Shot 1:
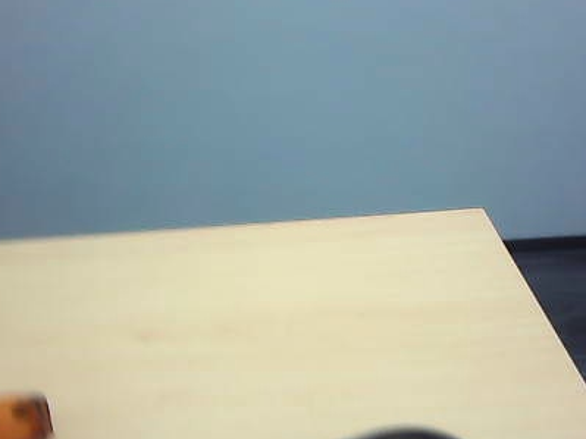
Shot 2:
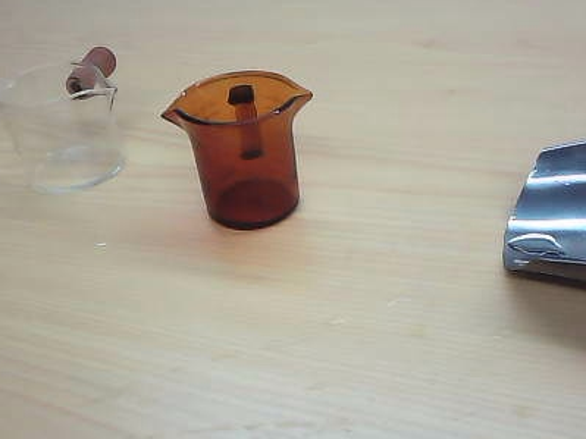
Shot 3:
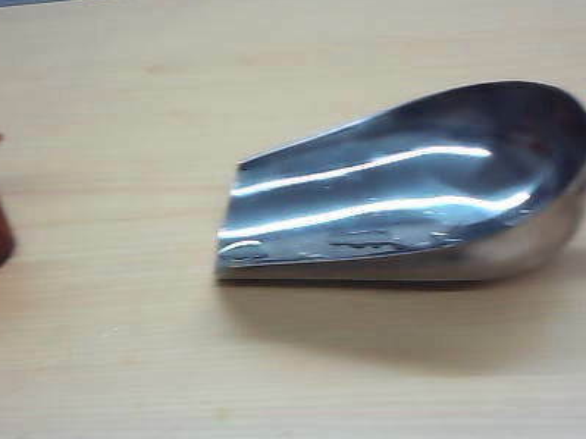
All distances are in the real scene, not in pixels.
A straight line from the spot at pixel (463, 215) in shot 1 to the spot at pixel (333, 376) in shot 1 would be 0.30 m long.
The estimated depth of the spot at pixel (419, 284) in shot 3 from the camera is 0.29 m.
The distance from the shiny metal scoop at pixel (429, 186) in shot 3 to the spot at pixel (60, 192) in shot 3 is 0.21 m.
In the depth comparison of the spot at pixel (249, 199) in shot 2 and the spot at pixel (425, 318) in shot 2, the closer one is the spot at pixel (425, 318) in shot 2.
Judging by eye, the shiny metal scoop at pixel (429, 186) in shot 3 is 0.31 m from the camera.
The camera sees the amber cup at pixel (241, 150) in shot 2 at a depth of 0.31 m.
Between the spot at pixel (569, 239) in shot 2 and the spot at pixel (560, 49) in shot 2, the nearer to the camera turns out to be the spot at pixel (569, 239) in shot 2.
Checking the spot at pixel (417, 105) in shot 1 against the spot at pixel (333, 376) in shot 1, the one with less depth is the spot at pixel (333, 376) in shot 1.
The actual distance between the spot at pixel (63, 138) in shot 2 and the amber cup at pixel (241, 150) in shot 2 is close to 0.13 m.
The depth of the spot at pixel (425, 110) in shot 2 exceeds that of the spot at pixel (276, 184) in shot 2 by 0.09 m.
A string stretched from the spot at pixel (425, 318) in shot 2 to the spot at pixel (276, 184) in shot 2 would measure 0.10 m.
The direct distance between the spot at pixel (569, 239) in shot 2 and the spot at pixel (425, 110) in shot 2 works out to 0.16 m.
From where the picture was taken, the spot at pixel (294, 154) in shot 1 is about 1.89 m away.
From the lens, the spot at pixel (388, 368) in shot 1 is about 0.52 m away.
